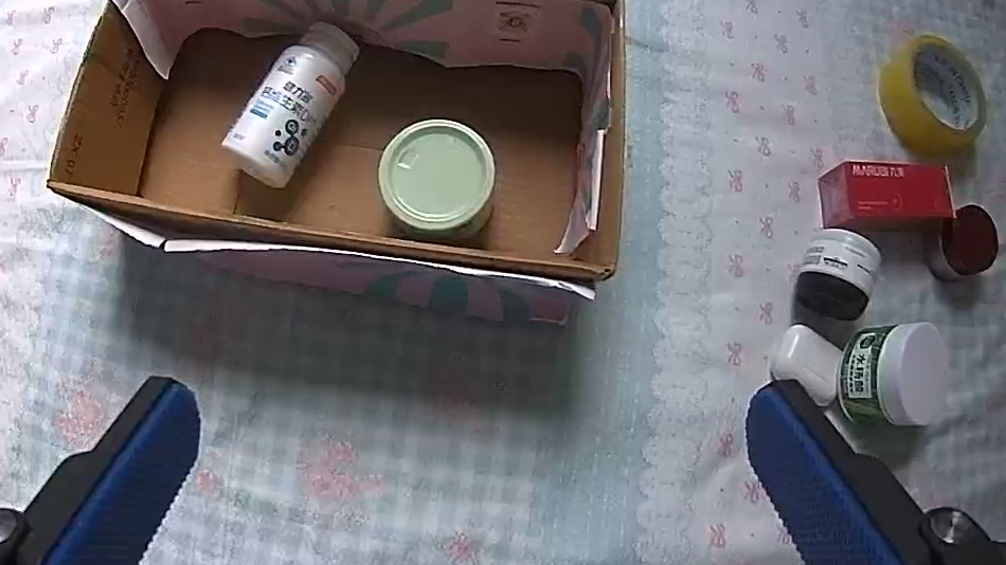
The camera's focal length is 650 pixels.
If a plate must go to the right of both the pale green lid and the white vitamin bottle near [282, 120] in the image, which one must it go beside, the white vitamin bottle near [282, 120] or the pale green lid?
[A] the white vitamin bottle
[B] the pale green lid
B
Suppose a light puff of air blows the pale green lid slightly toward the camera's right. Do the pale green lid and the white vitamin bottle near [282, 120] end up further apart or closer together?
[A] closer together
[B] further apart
B
